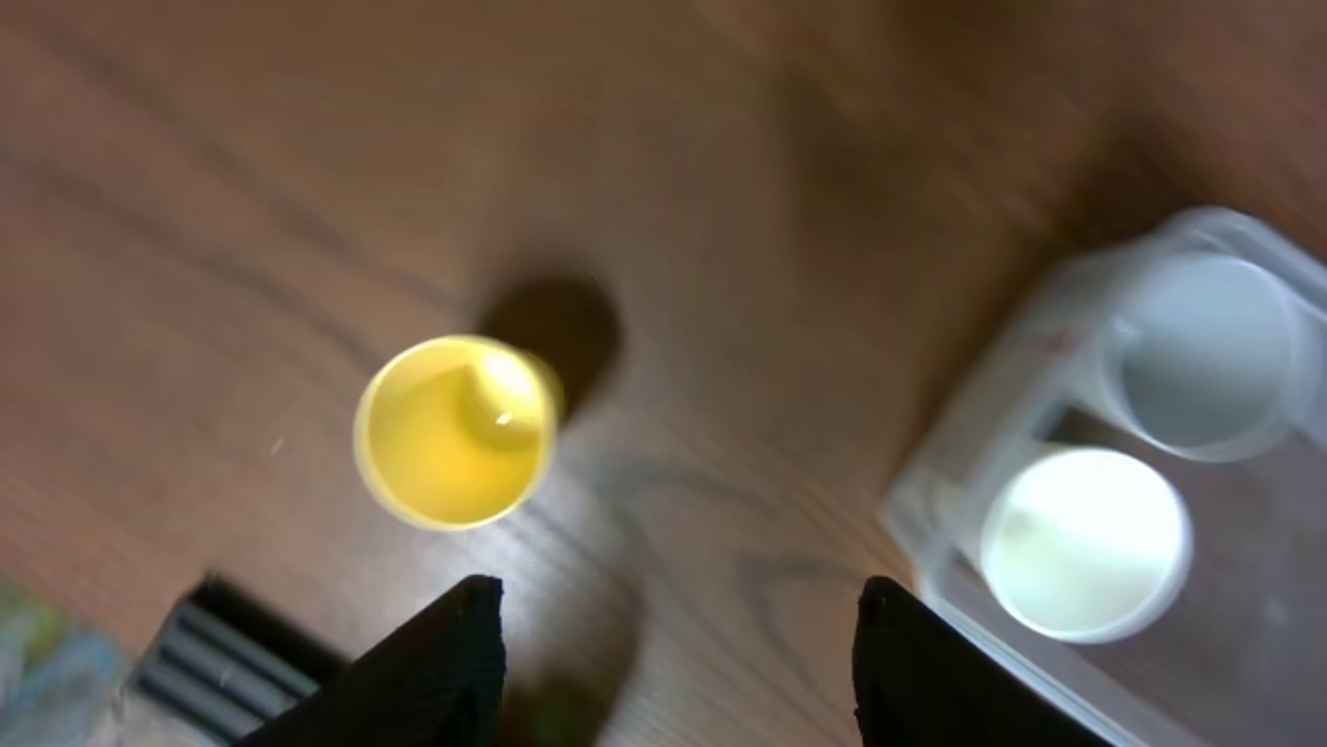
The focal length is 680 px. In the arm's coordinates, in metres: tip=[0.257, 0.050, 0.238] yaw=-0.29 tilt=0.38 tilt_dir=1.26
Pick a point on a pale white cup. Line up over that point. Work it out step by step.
Pale white cup: at (1205, 355)
Going straight down, the gripper lands at: (661, 405)
Gap right in the image ≈ 0.239 m
Gap up in the image ≈ 0.031 m
Image right, in the arm's axes = (cos(yaw), sin(yaw)) = (cos(-0.29), sin(-0.29)) = (0.958, -0.286)
Image up, in the arm's axes = (-sin(yaw), cos(yaw)) = (0.286, 0.958)
Move = gap right × image right + gap up × image up = 0.239 × (0.958, -0.286) + 0.031 × (0.286, 0.958) = (0.238, -0.039) m
Goal = tip + move = (0.257, 0.050) + (0.238, -0.039) = (0.495, 0.011) m
Length of the move = √(0.238² + (-0.039)²) = 0.241 m
Already lined up (within 0.02 m)? 0.241 ≥ 0.02, so no
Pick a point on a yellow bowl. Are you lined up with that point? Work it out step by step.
Yellow bowl: at (459, 403)
Going straight down, the gripper lands at: (661, 405)
Gap right in the image ≈ -0.101 m
Gap up in the image ≈ 0.000 m
Image right, in the arm's axes = (cos(yaw), sin(yaw)) = (cos(-0.29), sin(-0.29)) = (0.958, -0.286)
Image up, in the arm's axes = (-sin(yaw), cos(yaw)) = (0.286, 0.958)
Move = gap right × image right + gap up × image up = -0.101 × (0.958, -0.286) + 0.000 × (0.286, 0.958) = (-0.097, 0.029) m
Goal = tip + move = (0.257, 0.050) + (-0.097, 0.029) = (0.160, 0.079) m
Length of the move = √((-0.097)² + 0.029²) = 0.101 m
Lined up (within 0.02 m)? 0.101 ≥ 0.02, so no
